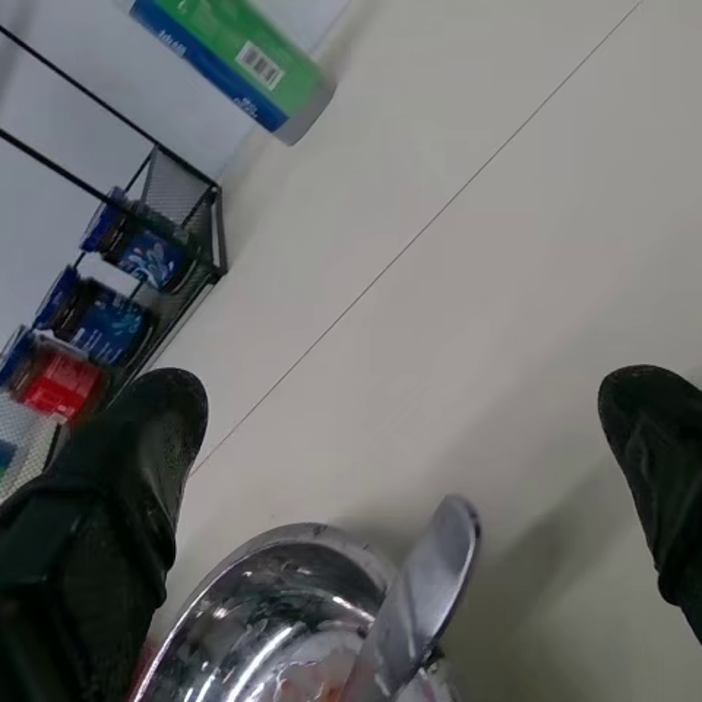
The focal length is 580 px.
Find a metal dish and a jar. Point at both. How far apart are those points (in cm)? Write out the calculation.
Metal dish: pixel (274, 625), depth ≈ 17.2 cm
Jar: pixel (92, 318), depth ≈ 45.0 cm
Offset in the image plane ≈ 20.6 cm
Depth offset = 45.0 - 17.2 = 27.8 cm
Total distance = √(offset in the image plane² + depth offset²) = √(20.6² + 27.8²) = 34.6 cm
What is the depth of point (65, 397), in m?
0.476
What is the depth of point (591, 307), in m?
0.156
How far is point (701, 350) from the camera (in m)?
0.126
